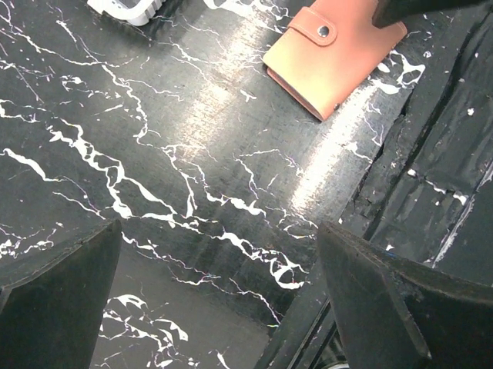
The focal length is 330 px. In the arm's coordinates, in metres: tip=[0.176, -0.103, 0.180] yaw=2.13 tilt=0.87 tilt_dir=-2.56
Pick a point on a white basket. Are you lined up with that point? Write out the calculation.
White basket: pixel (138, 14)
Going straight down, the gripper lands at: (222, 205)
Gap right in the picture ≈ -0.070 m
Gap up in the picture ≈ 0.159 m
Picture right, in the arm's axes = (cos(yaw), sin(yaw)) = (cos(2.13), sin(2.13)) = (-0.531, 0.848)
Picture up, in the arm's axes = (-sin(yaw), cos(yaw)) = (-0.848, -0.531)
Move = gap right × picture right + gap up × picture up = -0.070 × (-0.531, 0.848) + 0.159 × (-0.848, -0.531) = (-0.098, -0.144) m
Target = tip + move = (0.176, -0.103) + (-0.098, -0.144) = (0.078, -0.247) m
Distance to move = √((-0.098)² + (-0.144)²) = 0.174 m
Lined up (within 0.02 m)? 0.174 ≥ 0.02, so no
